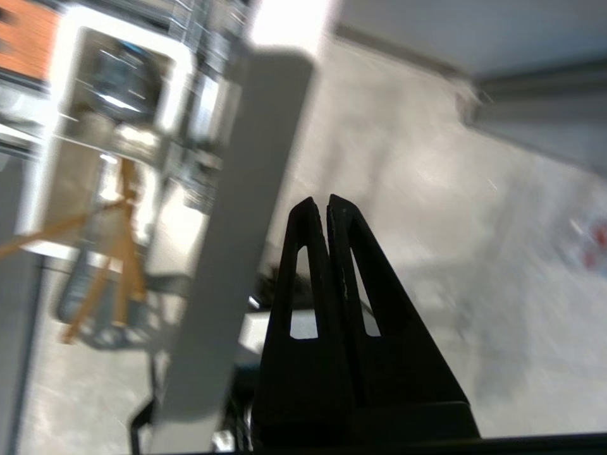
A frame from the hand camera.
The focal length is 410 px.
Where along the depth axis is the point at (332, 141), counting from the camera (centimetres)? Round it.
~91 centimetres
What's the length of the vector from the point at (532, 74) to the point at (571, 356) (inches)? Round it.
~32 inches
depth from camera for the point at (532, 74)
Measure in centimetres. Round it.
~74 centimetres
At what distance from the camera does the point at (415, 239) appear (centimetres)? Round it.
~100 centimetres
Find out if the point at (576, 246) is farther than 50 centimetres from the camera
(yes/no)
yes
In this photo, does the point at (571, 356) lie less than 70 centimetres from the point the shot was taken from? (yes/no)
no
